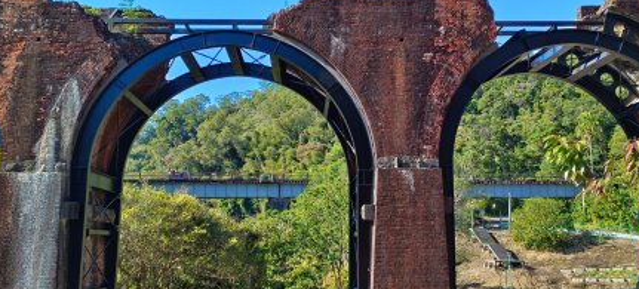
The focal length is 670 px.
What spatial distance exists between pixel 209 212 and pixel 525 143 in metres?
47.5

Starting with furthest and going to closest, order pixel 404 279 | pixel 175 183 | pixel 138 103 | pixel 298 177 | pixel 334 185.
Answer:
pixel 298 177, pixel 175 183, pixel 334 185, pixel 138 103, pixel 404 279

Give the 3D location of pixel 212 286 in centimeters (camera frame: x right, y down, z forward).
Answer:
(-339, 453, 2136)

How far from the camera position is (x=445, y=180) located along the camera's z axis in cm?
1314

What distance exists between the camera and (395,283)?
1234 cm

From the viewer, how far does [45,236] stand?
12.4 meters

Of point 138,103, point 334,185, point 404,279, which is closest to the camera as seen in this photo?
point 404,279

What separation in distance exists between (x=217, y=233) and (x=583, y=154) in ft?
51.9

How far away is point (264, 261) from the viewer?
74.7 feet

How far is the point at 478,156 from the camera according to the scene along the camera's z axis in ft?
190

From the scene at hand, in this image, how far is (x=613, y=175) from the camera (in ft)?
20.7

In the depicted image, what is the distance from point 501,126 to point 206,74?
5290 centimetres

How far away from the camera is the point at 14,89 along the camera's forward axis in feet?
43.5

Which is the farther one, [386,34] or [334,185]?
[334,185]

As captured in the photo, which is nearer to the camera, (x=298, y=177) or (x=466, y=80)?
(x=466, y=80)

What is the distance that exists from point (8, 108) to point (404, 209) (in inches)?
313

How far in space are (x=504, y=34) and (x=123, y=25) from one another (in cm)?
794

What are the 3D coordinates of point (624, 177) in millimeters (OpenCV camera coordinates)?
(2803, 299, 6039)

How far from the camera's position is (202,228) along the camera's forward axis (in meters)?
20.0

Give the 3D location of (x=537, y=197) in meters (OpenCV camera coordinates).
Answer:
(14.46, 3.54, 43.83)

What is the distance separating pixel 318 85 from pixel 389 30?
1.88 meters

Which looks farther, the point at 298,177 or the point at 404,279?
the point at 298,177

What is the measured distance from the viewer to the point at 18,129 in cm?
1310
